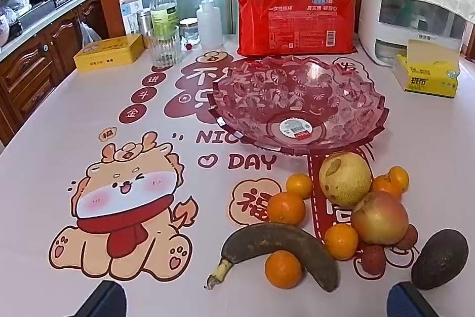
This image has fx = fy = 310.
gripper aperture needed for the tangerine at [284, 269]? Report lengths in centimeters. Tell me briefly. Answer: Something like 3.9 centimetres.
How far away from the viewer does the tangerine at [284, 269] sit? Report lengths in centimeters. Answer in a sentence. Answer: The depth is 31.5 centimetres.
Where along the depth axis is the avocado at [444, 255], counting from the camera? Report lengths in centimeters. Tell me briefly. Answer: Looks like 29.6 centimetres.
